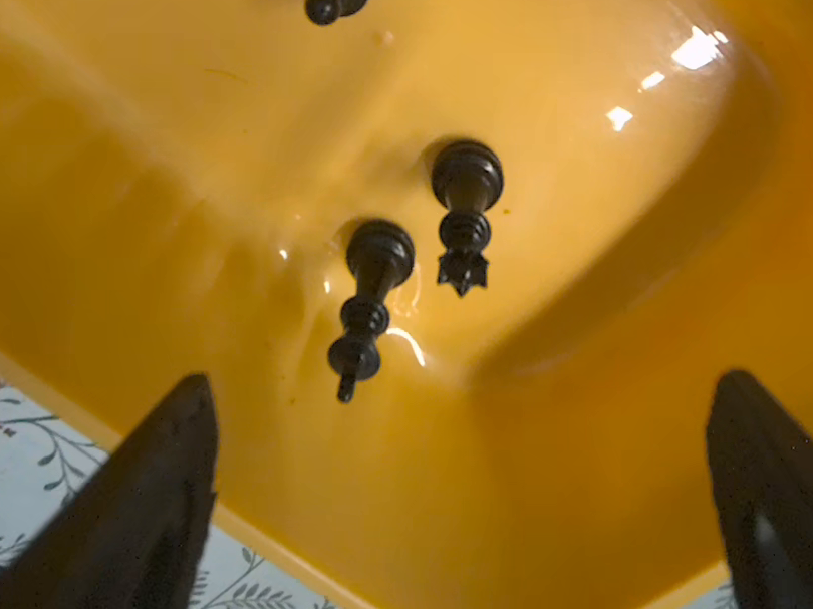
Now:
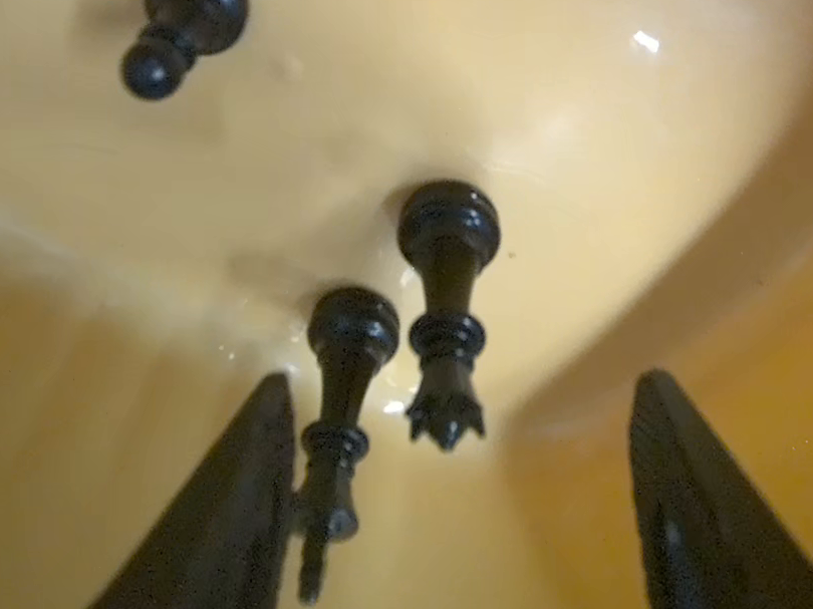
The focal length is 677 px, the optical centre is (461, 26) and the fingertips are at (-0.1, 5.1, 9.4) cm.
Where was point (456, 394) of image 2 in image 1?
[472, 254]
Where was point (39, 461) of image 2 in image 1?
[159, 283]
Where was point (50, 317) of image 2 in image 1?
[172, 193]
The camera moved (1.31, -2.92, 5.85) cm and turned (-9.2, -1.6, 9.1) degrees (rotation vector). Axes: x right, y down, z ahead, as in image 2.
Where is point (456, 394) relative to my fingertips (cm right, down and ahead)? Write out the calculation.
Match in image 1: (472, 254)
Lens distortion: small
Corrected for the turn = (472, 254) rotated by (9.2, 1.6, -9.1) degrees = (516, 133)
Disparity in y = 133 - 394 = -261 px
Pixels from centre = 133 - 26 = 107 px
Depth = (focal length * move down - pixels from centre * move ahead) / disparity = (677 * (-2.92) - 107 * 5.85) / (-261) = (-1976.84 - 625.95) / (-261) = -2602.79 / (-261) = 10.0 cm
Right of the camera ≈ -0.1 cm
Down from the camera ≈ 5.1 cm
From the fingertips = (right, down, depth) - fingertips = (-0.1, 5.1, 10.0) - (-0.1, 5.1, 9.4) = (0.0, 0.0, 0.6) cm
Between the fingers? maybe
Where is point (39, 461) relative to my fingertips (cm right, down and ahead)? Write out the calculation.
Match in image 1: (159, 283)
Lens distortion: small
Corrected for the turn = (159, 283) rotated by (9.2, 1.6, -9.1) degrees = (229, 203)
Disparity in y = 203 - 461 = -258 px
Pixels from centre = 203 - 26 = 177 px
Depth = (focal length * move down - pixels from centre * move ahead) / disparity = (677 * (-2.92) - 177 * 5.85) / (-258) = (-1976.84 - 1035.45) / (-258) = -3012.29 / (-258) = 11.7 cm
Right of the camera ≈ -7.3 cm
Down from the camera ≈ 7.0 cm
From the fingertips = (right, down, depth) - fingertips = (-7.3, 7.0, 11.7) - (-0.1, 5.1, 9.4) = (-7.2, 1.9, 2.3) cm
Between the fingers? no
